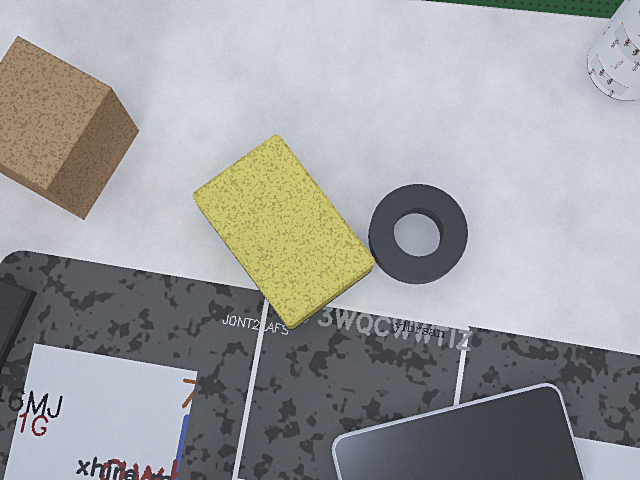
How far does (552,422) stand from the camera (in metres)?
0.589

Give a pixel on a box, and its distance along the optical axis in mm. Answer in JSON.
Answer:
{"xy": [59, 128], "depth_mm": 539}

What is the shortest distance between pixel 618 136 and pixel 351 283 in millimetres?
210

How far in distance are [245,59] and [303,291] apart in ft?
0.568

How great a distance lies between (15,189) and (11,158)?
93 millimetres

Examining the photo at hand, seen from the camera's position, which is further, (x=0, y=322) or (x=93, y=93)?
(x=0, y=322)

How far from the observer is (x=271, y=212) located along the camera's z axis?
585 mm

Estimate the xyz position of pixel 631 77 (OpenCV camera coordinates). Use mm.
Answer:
(198, -103, 593)

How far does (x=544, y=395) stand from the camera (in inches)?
23.31

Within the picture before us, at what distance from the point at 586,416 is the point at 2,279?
0.384 metres

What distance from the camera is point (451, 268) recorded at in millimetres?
596

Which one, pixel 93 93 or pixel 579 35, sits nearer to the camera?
pixel 93 93

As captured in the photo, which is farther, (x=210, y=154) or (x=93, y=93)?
(x=210, y=154)

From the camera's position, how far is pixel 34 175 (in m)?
0.534

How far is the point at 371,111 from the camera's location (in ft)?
2.081

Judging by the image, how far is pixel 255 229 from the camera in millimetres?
583

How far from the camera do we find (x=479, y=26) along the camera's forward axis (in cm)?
64.5

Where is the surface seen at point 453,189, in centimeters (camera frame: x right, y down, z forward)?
(8.9, -3.4, 62.5)
